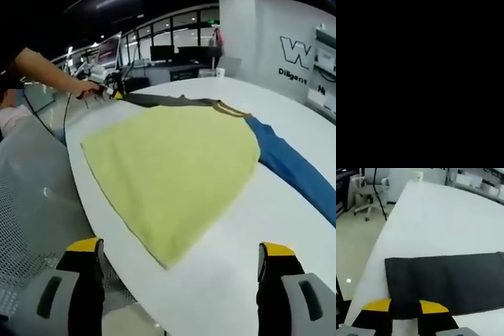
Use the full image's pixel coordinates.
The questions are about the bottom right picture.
The white table at [449, 219] appears at a camera distance of 34 cm.
Point [467, 222] appears at a camera distance of 36 cm.
Point [385, 191] appears at a camera distance of 159 cm.
Point [480, 169] appears at a camera distance of 193 cm.
Point [477, 262] appears at a camera distance of 22 cm.
